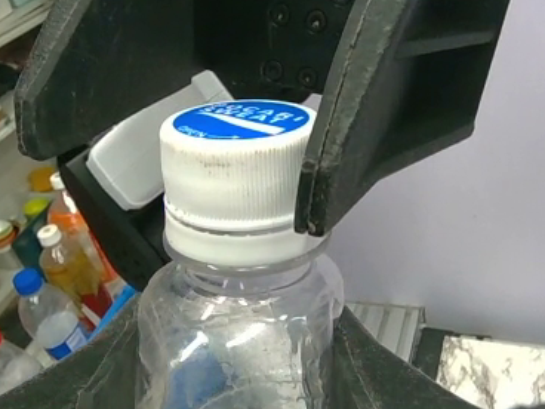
Input: Determine whether the spot at (x=295, y=140) is positioned farther from the camera than the spot at (x=328, y=3).
Output: No.
Input: Determine whether the spot at (x=505, y=400) is positioned farther from the camera than the spot at (x=279, y=82).
Output: Yes.
Input: Determine the distance from the spot at (x=492, y=288) to the spot at (x=505, y=400).
Output: It comes to 14.1 centimetres.
Input: i need the depth for the spot at (x=437, y=184)
Output: I'd say 67.7 centimetres.
Input: What's the depth of the spot at (x=492, y=288) in this frame?
Output: Looks like 73.9 centimetres.
Input: Find the distance between the spot at (x=67, y=298) and the camera.
Output: About 72.3 centimetres.
